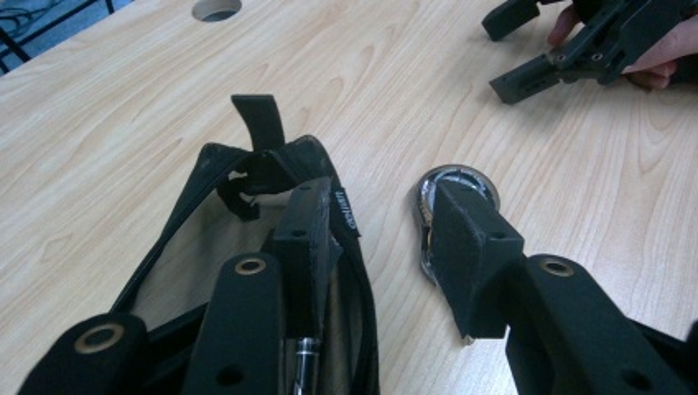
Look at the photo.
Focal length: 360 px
Q: Let me know the depth of pixel (191, 262).
A: The camera is 20.8 cm from pixel (191, 262).
Q: How far away does the wooden worktop seen at (124, 99) sit from the point where this was shot?
A: The depth is 28.7 cm.
Q: Assess if pixel (525, 152) is at a larger distance from the camera than pixel (267, 60).
A: No.
Q: Is it pixel (476, 234) or pixel (591, 208) that's farther from the camera?
A: I'd go with pixel (591, 208).
Q: What's the as-the-crow-flies distance from the wooden worktop seen at (124, 99) to pixel (191, 262)?
A: About 16.7 cm.
Q: what is distance of pixel (23, 274) to the camera
A: Roughly 20.9 cm.
Q: Compute the depth of pixel (321, 78) in camera coordinates.
A: 29.0 cm from the camera.
